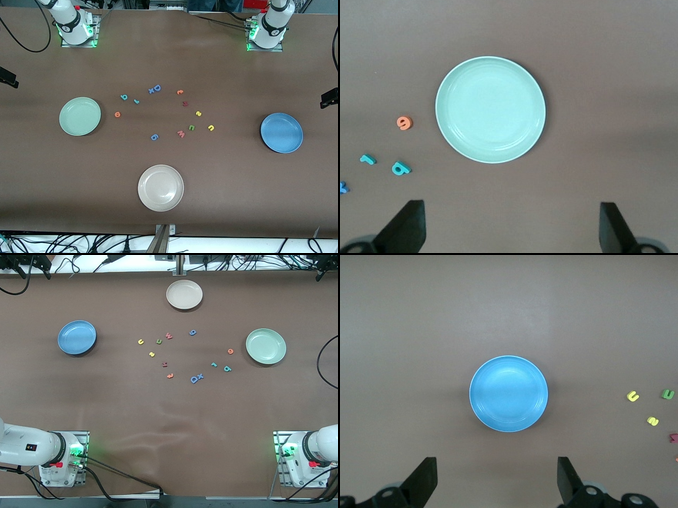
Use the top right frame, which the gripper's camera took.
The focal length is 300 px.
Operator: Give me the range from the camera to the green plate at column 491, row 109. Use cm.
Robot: 55.4 cm
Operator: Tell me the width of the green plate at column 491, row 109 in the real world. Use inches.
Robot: 7.8 in
